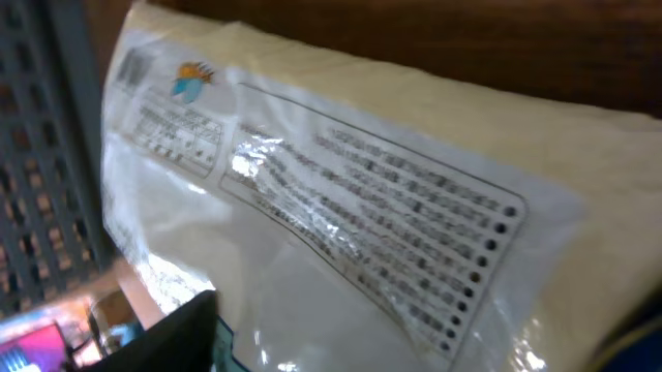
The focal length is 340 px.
How far is the surface at (567, 43) from where the picture was taken? Roughly is fine. Reply in plain English.
Close to 0.06 meters.
How far from the camera would you say the surface at (537, 69) is? Roughly is fine. Reply in plain English.
I'd say 0.07 meters.
The surface at (431, 338) — depth? Roughly is fine. Reply in plain English.
Around 0.06 meters.
Quick sanity check: the surface at (498, 37) more than 0.05 meters out from the camera? Reply YES or NO.
YES.
How far away from the viewer does the surface at (560, 20) sit? Roughly is fine. Reply in plain English.
It's roughly 0.06 meters from the lens.
Using depth, how far is the surface at (567, 43) from the surface at (515, 60)? Roughly is fine. Reply in plain English.
My estimate is 0.01 meters.
